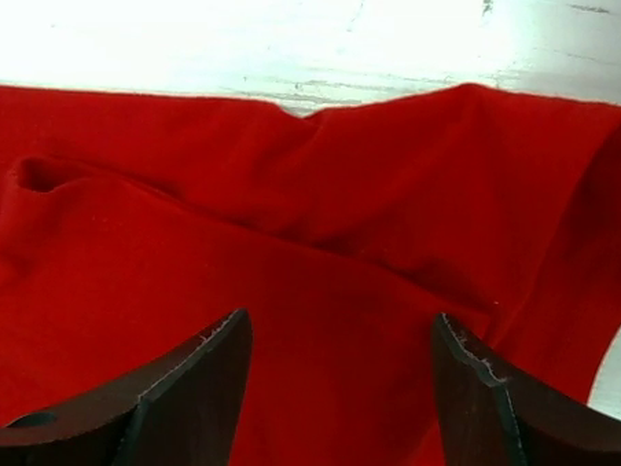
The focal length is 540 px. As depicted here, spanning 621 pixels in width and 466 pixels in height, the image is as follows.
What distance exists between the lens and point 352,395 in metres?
0.172

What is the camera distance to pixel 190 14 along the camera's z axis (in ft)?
0.584

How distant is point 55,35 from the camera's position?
18.6 centimetres

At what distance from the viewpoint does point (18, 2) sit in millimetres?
186

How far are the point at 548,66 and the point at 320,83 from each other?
0.234 feet

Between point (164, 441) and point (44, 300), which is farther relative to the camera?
point (44, 300)

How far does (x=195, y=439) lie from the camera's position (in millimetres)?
101

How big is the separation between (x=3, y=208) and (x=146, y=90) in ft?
0.188

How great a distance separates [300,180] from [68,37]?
3.61 inches

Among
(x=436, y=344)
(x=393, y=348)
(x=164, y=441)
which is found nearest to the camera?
(x=164, y=441)

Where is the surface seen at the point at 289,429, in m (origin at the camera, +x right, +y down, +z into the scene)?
(-0.007, 0.065, 0.176)

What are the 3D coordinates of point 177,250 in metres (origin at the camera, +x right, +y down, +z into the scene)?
(-0.042, 0.006, 0.176)

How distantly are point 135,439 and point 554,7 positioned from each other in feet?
0.532

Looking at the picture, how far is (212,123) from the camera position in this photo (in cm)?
17.2

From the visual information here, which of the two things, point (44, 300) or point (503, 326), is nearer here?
point (503, 326)

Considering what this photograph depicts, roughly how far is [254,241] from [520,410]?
10.6cm

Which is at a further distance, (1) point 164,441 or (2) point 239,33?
(2) point 239,33

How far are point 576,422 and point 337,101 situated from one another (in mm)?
127

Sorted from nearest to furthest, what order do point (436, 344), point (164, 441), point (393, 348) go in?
point (164, 441)
point (436, 344)
point (393, 348)

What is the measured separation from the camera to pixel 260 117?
166 millimetres

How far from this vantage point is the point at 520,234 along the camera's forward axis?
0.474ft

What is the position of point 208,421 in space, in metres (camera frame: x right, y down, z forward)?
(-0.020, 0.038, 0.108)

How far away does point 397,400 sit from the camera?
0.169 m
